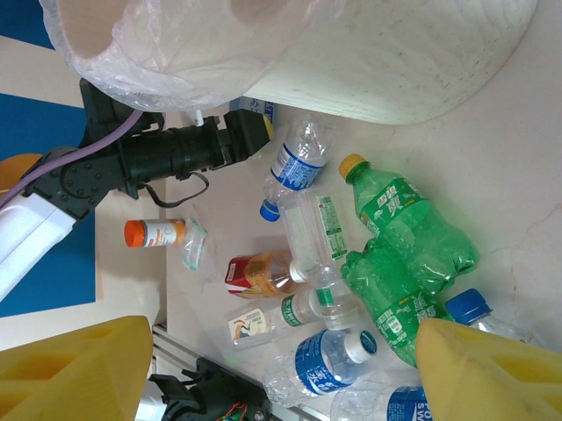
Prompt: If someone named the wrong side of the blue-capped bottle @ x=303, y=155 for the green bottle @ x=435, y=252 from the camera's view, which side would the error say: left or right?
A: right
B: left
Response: B

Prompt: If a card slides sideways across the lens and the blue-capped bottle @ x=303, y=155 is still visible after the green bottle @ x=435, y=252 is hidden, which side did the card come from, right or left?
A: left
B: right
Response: B

